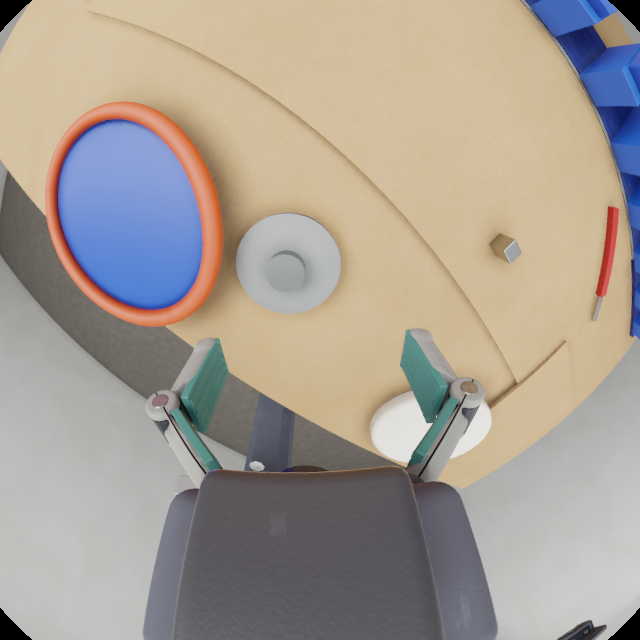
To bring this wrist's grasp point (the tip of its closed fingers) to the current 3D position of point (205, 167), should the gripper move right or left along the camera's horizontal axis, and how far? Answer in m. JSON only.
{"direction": "left", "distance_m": 0.108}

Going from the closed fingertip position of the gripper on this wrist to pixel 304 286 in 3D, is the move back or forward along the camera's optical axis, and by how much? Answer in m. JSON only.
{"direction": "forward", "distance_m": 0.156}

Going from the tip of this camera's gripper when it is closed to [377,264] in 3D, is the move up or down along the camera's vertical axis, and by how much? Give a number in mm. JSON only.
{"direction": "up", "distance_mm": 84}

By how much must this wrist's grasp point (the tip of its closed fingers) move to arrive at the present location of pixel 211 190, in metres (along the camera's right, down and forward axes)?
(-0.101, -0.142, 0.079)

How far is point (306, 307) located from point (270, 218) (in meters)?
0.11

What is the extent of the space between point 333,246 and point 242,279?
111 mm

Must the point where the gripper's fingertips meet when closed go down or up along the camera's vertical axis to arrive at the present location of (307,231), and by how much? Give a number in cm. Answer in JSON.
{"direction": "up", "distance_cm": 11.0}

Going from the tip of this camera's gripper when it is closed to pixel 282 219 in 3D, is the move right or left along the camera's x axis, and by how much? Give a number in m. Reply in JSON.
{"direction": "left", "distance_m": 0.036}

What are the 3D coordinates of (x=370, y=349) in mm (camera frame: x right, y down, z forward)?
(72, 42, 363)

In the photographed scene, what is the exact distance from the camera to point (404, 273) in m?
0.31

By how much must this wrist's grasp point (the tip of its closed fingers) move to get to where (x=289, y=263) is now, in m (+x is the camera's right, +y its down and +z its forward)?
(-0.027, -0.075, 0.124)

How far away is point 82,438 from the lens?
3.270 feet

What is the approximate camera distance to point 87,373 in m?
1.28

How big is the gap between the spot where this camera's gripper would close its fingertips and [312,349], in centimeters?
22.8

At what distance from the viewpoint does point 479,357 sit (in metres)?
0.38

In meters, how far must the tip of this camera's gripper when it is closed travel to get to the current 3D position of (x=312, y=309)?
0.20

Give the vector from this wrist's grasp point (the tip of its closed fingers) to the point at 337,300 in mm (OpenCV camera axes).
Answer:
(26, -42, 190)

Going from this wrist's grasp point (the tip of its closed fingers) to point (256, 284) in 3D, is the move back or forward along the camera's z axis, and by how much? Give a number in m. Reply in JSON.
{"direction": "forward", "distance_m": 0.154}

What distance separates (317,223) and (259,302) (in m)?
0.12

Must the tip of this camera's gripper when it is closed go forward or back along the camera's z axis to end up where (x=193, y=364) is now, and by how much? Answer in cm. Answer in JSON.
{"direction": "back", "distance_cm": 2.8}
